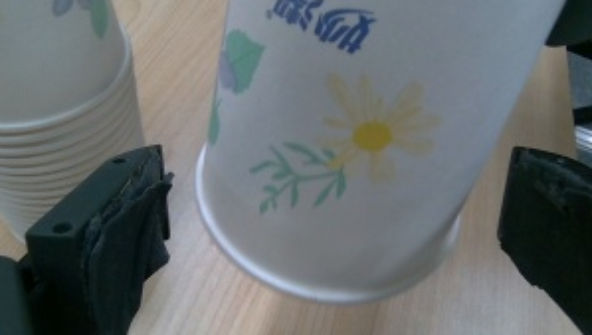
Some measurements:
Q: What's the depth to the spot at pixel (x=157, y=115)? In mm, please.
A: 268 millimetres
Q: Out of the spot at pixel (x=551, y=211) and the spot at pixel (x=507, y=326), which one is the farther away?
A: The spot at pixel (x=507, y=326)
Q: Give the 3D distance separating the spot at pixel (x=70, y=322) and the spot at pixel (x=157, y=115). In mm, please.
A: 215 millimetres
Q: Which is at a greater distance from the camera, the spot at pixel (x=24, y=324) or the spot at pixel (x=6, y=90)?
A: The spot at pixel (x=6, y=90)
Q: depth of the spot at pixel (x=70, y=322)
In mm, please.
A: 67 millimetres
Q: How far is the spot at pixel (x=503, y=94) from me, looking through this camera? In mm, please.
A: 64 millimetres
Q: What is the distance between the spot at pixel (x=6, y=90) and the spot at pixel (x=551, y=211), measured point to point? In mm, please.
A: 144 millimetres
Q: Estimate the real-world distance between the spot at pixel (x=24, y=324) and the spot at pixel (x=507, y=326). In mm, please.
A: 235 millimetres
